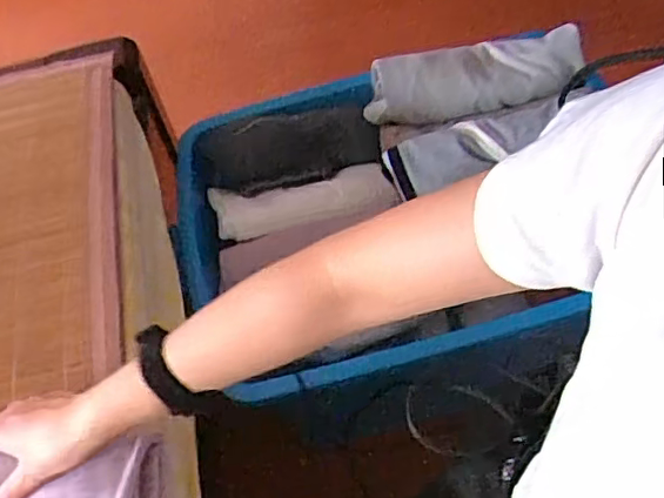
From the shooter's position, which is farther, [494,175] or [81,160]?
[81,160]

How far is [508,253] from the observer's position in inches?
13.89

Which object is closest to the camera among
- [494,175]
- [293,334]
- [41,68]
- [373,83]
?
[494,175]

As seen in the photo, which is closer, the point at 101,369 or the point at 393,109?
the point at 101,369

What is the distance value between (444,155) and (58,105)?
46.0cm

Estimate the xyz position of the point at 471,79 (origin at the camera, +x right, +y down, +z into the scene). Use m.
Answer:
(0.180, -0.218, 0.879)

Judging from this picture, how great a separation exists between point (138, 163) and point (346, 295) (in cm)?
44.7

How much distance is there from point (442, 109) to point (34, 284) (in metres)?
0.545

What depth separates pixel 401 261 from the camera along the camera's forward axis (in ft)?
1.398

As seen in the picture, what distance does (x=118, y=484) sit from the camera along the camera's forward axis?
0.530 m

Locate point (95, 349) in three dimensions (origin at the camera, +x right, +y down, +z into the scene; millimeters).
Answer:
(-219, 93, 637)

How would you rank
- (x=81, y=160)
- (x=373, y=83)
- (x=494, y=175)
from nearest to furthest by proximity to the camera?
(x=494, y=175) < (x=81, y=160) < (x=373, y=83)

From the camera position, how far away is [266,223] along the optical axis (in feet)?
2.878

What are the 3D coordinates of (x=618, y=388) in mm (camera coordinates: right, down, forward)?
(145, 71, 347)

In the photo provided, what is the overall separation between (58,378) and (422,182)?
0.449 metres

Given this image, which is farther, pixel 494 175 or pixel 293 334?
pixel 293 334

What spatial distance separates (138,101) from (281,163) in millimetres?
208

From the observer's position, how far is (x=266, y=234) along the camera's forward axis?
34.46 inches

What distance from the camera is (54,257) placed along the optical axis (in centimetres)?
69.4

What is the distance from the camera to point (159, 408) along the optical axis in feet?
1.596

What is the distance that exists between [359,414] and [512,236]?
39.4 centimetres

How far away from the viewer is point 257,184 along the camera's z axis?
2.973ft

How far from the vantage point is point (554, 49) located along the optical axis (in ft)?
2.880
